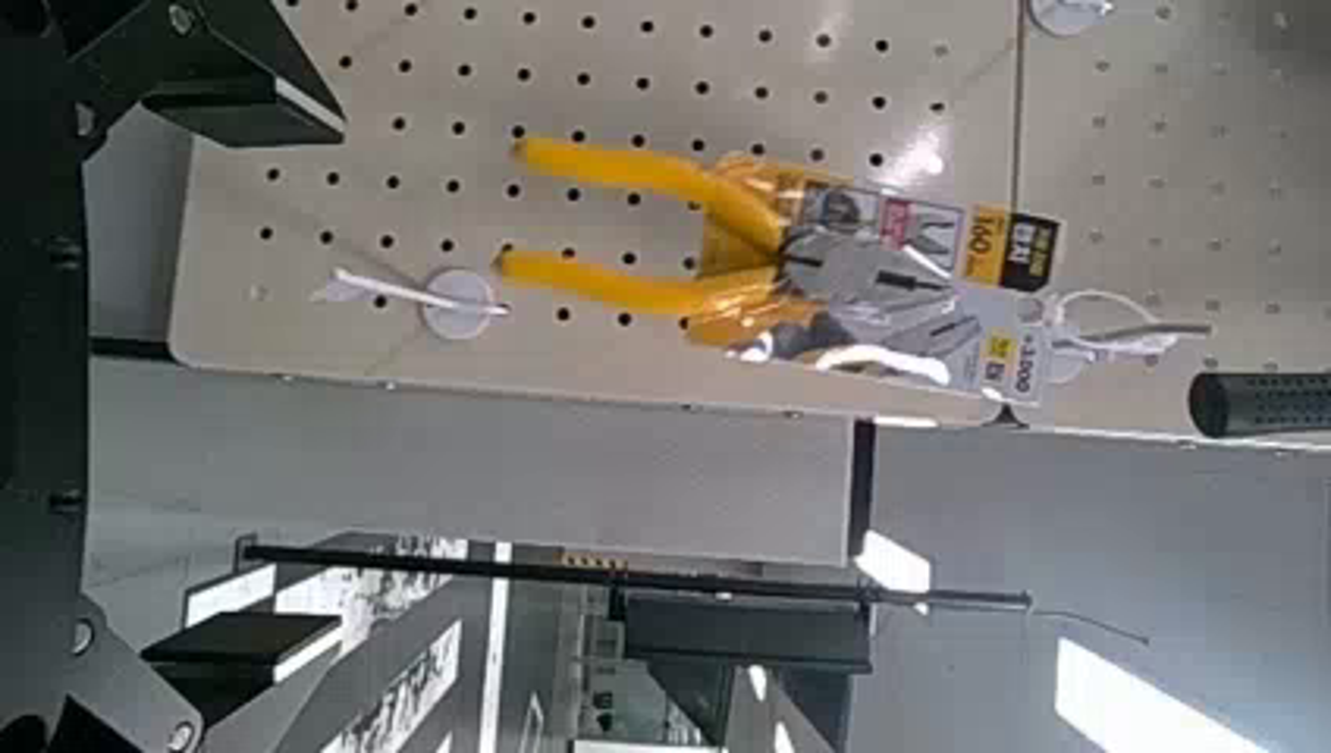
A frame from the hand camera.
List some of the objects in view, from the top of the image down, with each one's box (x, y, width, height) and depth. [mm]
beige pegboard: [170, 0, 847, 424]; 332 mm
beige pegboard: [1020, 0, 311, 436]; 333 mm
white pegboard hook: [311, 267, 201, 72]; 317 mm
white pegboard hook: [1042, 289, 173, 94]; 321 mm
black metal rod: [91, 336, 85, 28]; 329 mm
black cylindrical handle: [1190, 373, 141, 66]; 248 mm
ceiling light: [1055, 640, 210, 113]; 2251 mm

